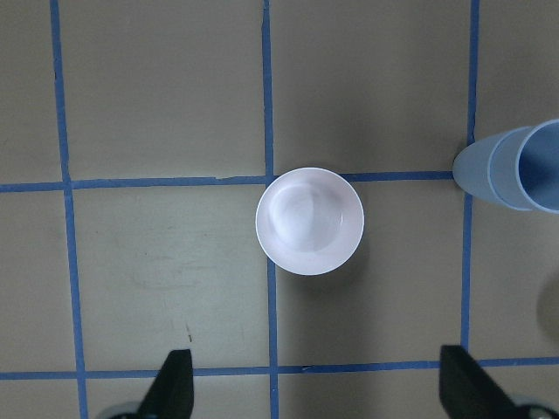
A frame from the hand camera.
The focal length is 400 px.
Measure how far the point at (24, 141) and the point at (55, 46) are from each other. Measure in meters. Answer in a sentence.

As the crow flies, the point at (24, 141) to the point at (55, 46) is 0.116 m.

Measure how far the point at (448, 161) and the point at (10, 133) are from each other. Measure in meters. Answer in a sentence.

As the crow flies, the point at (448, 161) to the point at (10, 133) is 0.517 m.

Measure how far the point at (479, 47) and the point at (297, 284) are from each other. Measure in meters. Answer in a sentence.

As the crow flies, the point at (479, 47) to the point at (297, 284) is 0.350 m.

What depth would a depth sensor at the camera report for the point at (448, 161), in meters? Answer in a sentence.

Seen from the camera, the point at (448, 161) lies at a depth of 0.481 m.

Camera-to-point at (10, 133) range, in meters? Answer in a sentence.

The point at (10, 133) has a depth from the camera of 0.472 m.

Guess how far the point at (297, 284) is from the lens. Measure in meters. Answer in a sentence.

From the lens, the point at (297, 284) is about 0.495 m away.

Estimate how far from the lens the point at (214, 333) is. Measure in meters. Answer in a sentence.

The camera is separated from the point at (214, 333) by 0.500 m.

